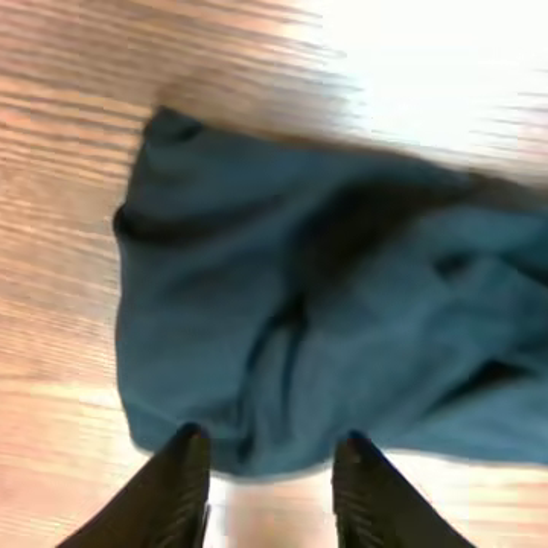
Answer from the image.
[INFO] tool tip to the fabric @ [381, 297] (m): 0.149
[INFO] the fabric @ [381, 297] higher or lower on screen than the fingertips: higher
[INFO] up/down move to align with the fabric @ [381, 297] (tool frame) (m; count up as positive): -0.040
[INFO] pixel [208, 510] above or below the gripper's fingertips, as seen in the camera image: below
